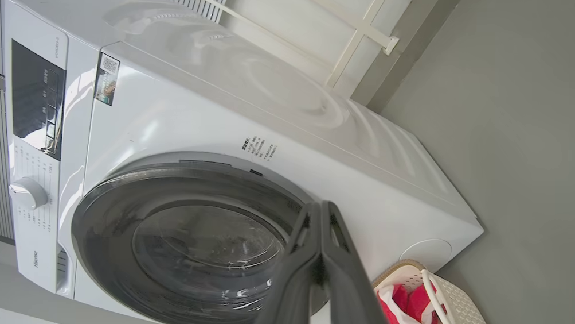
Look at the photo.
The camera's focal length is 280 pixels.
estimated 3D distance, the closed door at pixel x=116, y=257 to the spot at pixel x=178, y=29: 46.8 cm
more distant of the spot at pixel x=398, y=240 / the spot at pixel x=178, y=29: the spot at pixel x=178, y=29
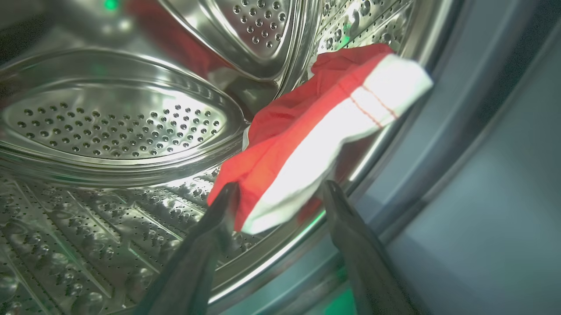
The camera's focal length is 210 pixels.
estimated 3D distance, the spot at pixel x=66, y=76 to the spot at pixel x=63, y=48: 3.7 cm
